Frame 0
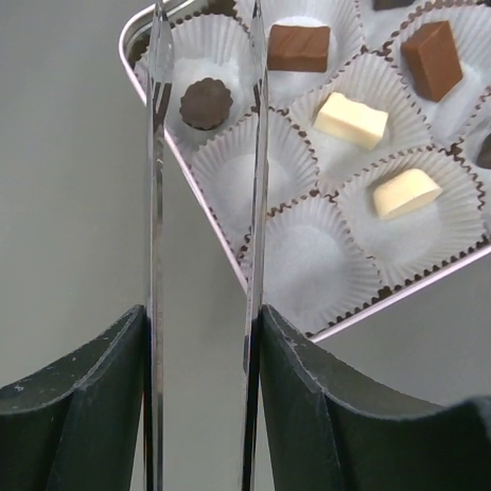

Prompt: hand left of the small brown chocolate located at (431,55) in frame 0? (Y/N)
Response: Y

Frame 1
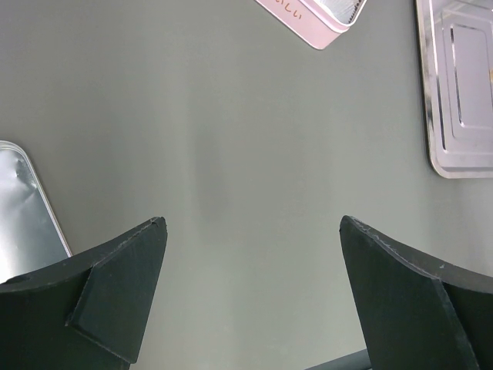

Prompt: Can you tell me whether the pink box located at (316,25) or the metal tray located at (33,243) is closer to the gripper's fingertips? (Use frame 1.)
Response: the metal tray

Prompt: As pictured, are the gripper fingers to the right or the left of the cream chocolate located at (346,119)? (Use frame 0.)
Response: left

